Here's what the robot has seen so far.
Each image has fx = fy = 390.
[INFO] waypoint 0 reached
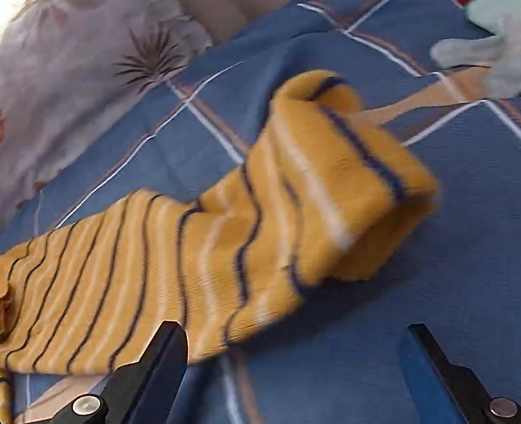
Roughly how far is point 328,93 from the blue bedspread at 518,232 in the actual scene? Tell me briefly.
A straight line from point 328,93 to the blue bedspread at 518,232 would be 0.105 m long.
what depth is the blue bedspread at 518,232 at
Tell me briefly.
Looking through the camera, the blue bedspread at 518,232 is about 0.136 m away.
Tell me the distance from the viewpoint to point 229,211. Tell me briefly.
Seen from the camera, point 229,211 lies at a depth of 0.213 m.
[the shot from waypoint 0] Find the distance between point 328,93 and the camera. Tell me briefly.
The camera is separated from point 328,93 by 0.171 m.
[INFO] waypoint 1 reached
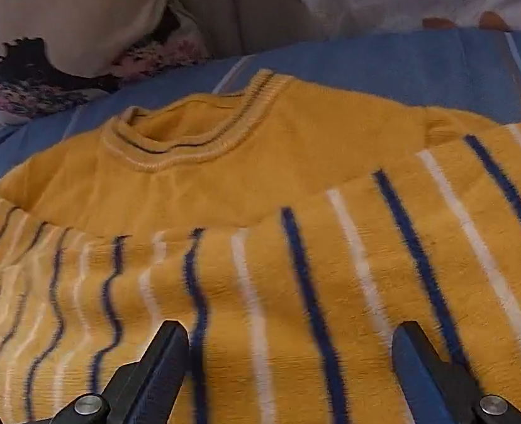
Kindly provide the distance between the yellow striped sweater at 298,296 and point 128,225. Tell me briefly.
Point 128,225 lies at a distance from the yellow striped sweater at 298,296 of about 0.120 m.
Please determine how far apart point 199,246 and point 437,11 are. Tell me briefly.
A straight line from point 199,246 to point 437,11 would be 0.234 m long.
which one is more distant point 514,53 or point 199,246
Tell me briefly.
Of point 514,53 and point 199,246, the one with the larger depth is point 514,53.
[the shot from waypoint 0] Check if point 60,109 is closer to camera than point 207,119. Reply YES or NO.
NO
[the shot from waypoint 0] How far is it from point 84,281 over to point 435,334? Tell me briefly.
The vector from point 84,281 to point 435,334 has a length of 0.230 m.
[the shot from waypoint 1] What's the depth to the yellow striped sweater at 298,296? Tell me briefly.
Looking through the camera, the yellow striped sweater at 298,296 is about 0.132 m away.
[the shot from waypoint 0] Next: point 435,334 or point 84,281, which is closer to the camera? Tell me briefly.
Of point 435,334 and point 84,281, the shallower in depth is point 435,334.
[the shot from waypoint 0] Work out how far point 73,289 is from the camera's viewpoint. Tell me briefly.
Point 73,289 lies at roughly 0.258 m from the camera.
